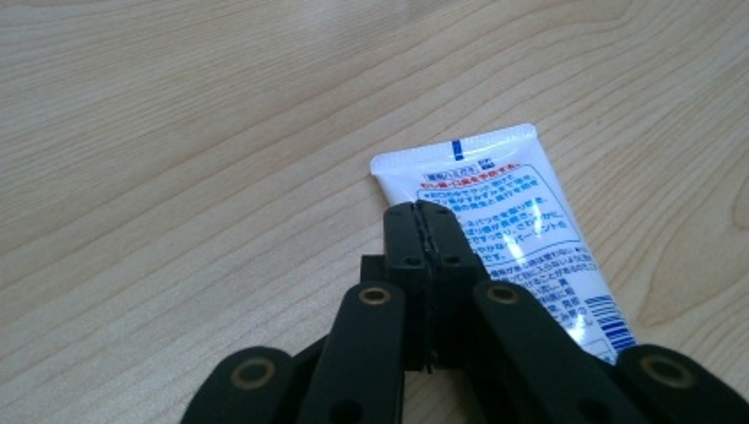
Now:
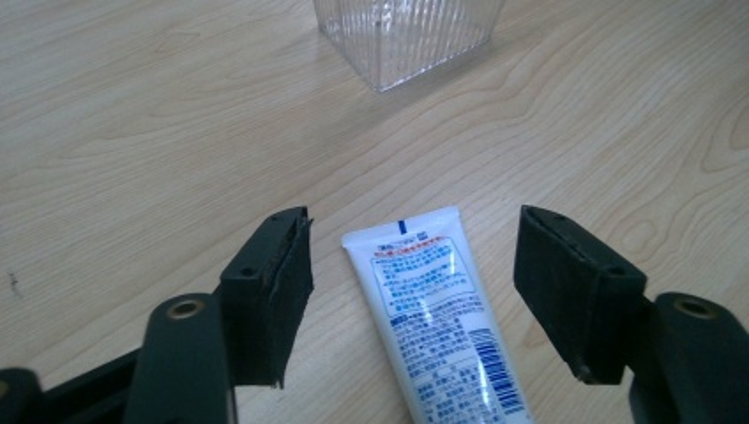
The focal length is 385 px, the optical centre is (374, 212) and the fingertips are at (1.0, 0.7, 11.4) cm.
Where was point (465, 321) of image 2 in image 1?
[577, 283]
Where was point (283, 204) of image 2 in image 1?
[291, 111]
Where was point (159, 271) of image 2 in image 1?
[103, 192]
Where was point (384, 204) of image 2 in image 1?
[434, 118]
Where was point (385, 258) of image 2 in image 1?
[438, 191]
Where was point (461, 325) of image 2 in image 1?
[572, 290]
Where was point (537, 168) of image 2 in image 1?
[642, 87]
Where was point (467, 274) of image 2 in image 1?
[565, 216]
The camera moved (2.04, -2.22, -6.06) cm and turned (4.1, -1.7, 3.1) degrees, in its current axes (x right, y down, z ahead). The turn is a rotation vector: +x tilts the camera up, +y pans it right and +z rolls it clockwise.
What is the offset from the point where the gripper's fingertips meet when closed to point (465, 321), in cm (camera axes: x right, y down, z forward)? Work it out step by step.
In image 1: (577, 283)
Lens distortion: small
Without the rotation = (577, 283) rotated by (-4.1, 1.7, -3.1) degrees = (599, 302)
Disparity in x = 599 - 465 = 134 px
Pixels from centre = 599 - 374 = 225 px
Depth = (focal length * move right - pixels from centre * move ahead) / disparity = (385 * 2.04 - 225 * (-6.06)) / 134 = (785.4 - (-1363.5)) / 134 = 2148.9 / 134 = 16.0 cm
Right of the camera = (x - centre x) * depth / focal length = (465 - 374) * 16.0 / 385 = 3.8 cm
Down from the camera = (y - centre y) * depth / focal length = (321 - 212) * 16.0 / 385 = 4.5 cm
From the fingertips = (right, down, depth) - fingertips = (3.8, 4.5, 16.0) - (1.0, 0.7, 11.4) = (2.8, 3.8, 4.6) cm
If I closed now, would that point be between the fingertips? no
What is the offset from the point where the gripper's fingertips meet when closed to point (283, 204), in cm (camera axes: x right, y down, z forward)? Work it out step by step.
In image 1: (291, 111)
Lens distortion: small
Without the rotation = (291, 111) rotated by (-4.1, 1.7, -3.1) degrees = (300, 145)
Disparity in y = 145 - 204 = -59 px
Pixels from centre = 145 - 212 = -67 px
Depth = (focal length * move down - pixels from centre * move ahead) / disparity = (385 * (-2.22) - (-67) * (-6.06)) / (-59) = (-854.7 - 406.02) / (-59) = -1260.72 / (-59) = 21.4 cm
Right of the camera = (x - centre x) * depth / focal length = (283 - 374) * 21.4 / 385 = -5.1 cm
Down from the camera = (y - centre y) * depth / focal length = (204 - 212) * 21.4 / 385 = -0.4 cm
From the fingertips = (right, down, depth) - fingertips = (-5.1, -0.4, 21.4) - (1.0, 0.7, 11.4) = (-6.1, -1.1, 10.0) cm
If I closed now, would that point be between the fingertips? no
